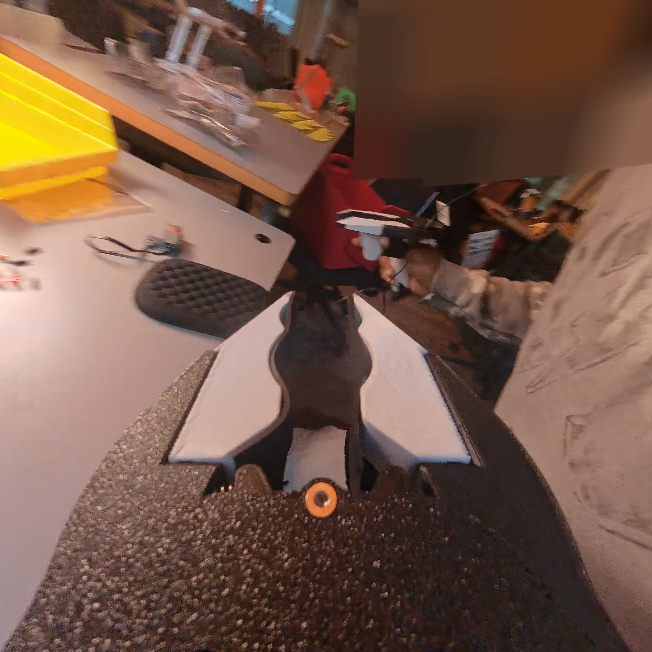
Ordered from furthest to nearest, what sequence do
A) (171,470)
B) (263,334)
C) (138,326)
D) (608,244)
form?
(138,326) → (608,244) → (263,334) → (171,470)

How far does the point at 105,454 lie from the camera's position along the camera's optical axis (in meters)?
0.244

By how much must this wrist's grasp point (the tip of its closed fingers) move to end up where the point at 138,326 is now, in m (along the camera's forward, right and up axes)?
(0.185, -0.231, -0.015)

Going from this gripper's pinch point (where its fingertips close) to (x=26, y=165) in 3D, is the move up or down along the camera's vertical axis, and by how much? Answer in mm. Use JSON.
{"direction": "up", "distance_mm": 196}

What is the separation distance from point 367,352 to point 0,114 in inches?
30.60

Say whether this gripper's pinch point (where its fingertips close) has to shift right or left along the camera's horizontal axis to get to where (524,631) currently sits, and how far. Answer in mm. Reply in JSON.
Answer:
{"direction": "right", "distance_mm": 28}

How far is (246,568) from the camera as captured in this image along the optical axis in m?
0.043

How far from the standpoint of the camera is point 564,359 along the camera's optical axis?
219mm

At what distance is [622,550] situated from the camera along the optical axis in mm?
149

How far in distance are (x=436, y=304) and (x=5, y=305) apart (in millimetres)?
533

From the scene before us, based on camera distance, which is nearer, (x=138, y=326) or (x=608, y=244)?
(x=608, y=244)

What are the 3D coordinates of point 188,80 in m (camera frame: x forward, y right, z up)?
(0.558, -0.280, 0.502)

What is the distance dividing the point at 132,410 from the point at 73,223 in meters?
0.319

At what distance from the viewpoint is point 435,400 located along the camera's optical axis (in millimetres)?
78

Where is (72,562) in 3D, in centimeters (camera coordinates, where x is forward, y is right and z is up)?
(4.7, -4.3, -4.1)

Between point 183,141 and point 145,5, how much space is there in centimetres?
322.2

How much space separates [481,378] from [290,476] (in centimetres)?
196.7

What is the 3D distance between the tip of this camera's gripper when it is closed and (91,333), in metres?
0.306

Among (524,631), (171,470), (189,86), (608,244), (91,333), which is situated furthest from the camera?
(189,86)

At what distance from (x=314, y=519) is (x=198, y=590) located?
2.0 cm

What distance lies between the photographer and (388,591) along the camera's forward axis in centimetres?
4.1

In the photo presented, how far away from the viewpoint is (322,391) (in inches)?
43.53

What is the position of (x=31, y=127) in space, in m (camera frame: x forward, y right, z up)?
(0.475, -0.511, 0.344)

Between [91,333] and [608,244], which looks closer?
[608,244]

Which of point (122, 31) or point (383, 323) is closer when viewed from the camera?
point (383, 323)

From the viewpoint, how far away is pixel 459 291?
1.315ft

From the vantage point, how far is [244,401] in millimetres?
77
